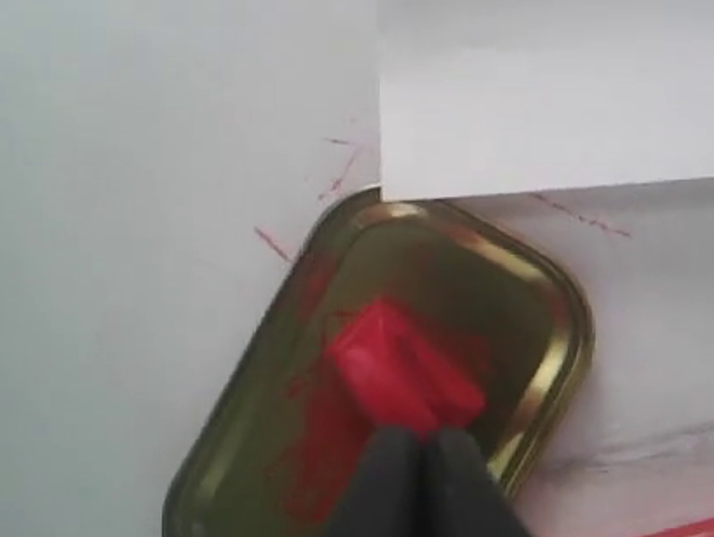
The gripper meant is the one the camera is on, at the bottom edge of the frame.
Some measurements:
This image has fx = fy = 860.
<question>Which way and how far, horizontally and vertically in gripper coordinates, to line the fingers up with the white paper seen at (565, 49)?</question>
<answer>Shift 4 cm to the right and 5 cm up.</answer>
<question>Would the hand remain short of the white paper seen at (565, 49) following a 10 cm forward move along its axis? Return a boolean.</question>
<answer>True</answer>
